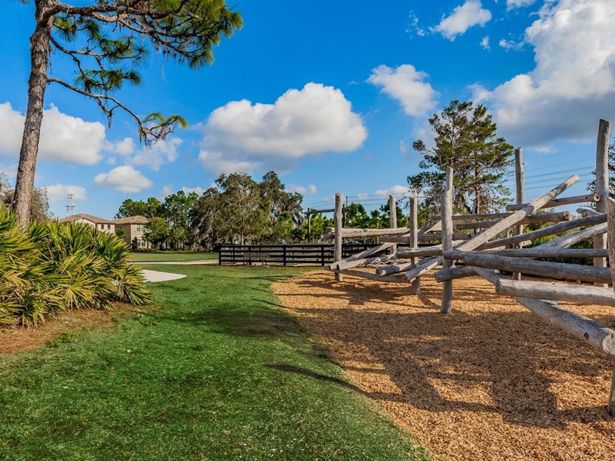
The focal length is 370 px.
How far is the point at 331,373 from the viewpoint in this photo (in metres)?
4.48

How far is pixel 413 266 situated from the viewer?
31.1ft

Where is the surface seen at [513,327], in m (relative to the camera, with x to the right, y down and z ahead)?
(3.40, 1.61, 6.58)

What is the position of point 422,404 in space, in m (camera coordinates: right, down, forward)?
(1.11, 1.73, 3.85)

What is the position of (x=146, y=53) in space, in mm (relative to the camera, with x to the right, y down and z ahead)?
(-4235, -4619, 9166)

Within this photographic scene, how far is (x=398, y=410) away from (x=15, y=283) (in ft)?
16.2

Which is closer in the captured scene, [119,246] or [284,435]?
[284,435]

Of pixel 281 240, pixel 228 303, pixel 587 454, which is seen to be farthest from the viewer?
pixel 281 240

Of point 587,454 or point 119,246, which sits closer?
point 587,454

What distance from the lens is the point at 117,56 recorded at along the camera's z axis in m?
9.09

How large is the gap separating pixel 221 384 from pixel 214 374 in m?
0.25

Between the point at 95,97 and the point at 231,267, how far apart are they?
1087 centimetres

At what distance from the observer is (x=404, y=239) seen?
1193cm

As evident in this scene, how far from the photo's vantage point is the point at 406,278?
887cm

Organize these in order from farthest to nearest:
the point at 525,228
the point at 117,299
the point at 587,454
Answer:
the point at 525,228, the point at 117,299, the point at 587,454

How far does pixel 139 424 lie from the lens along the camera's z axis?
9.23 ft

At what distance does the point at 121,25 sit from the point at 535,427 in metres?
9.28

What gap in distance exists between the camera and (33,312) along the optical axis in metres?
4.71

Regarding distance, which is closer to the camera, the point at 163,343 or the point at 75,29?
the point at 163,343

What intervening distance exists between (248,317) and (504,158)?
26399mm

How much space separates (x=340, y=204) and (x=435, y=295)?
4.02 meters

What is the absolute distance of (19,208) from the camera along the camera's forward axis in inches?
273

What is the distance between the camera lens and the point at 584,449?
3065 millimetres
